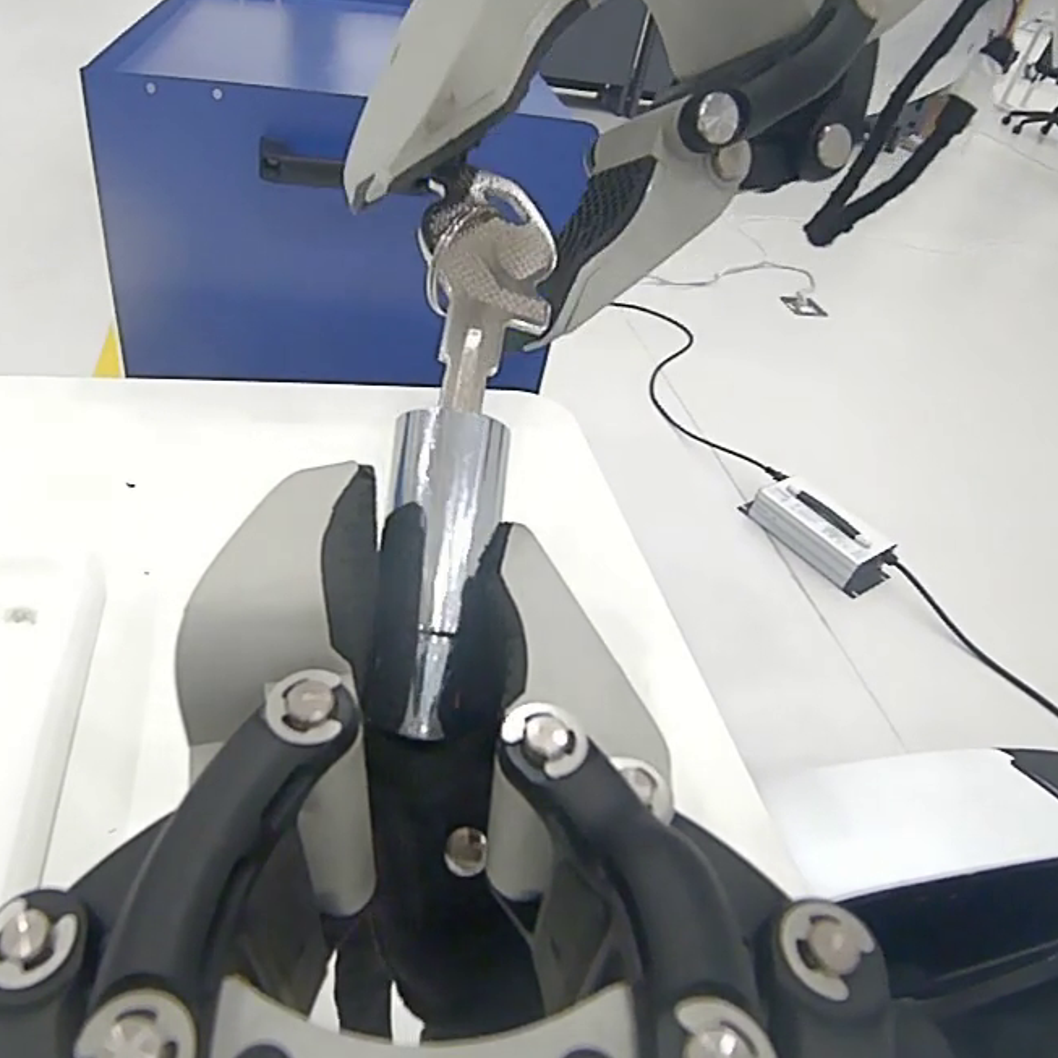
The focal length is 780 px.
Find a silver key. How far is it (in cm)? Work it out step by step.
Pixel: (493, 243)
Edge pixels: (484, 171), (499, 362)
Apparent size = √((499 - 484)² + (362 - 171)²) = 192 px
True size ≈ 3.0 cm
Distance = focal length × true size / apparent size = 780 × 3.0 / 192 = 12.2 cm
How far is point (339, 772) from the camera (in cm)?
8.6
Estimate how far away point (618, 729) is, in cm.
8.9
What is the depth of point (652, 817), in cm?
7.8
